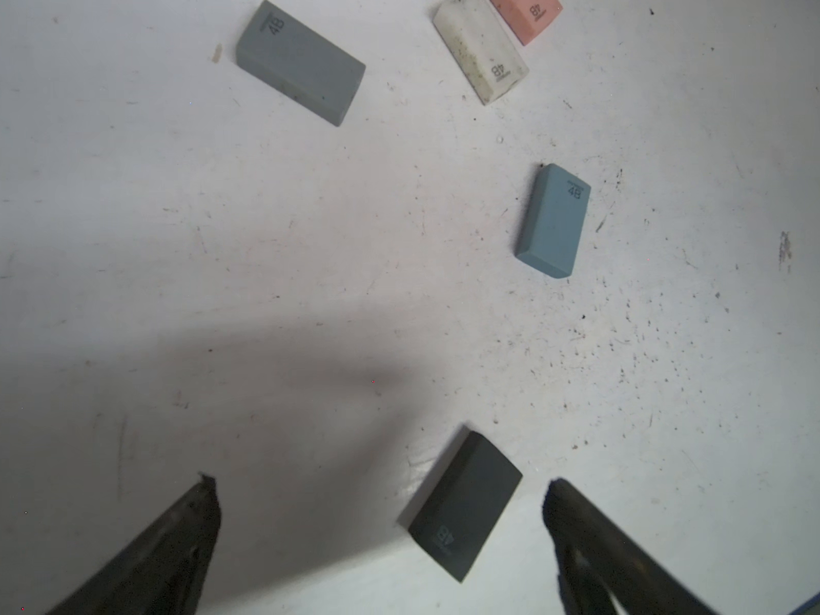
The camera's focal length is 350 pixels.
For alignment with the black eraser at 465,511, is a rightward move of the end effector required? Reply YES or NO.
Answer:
YES.
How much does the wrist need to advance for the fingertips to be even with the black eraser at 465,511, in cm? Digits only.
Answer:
2.0
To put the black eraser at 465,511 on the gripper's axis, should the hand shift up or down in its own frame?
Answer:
down
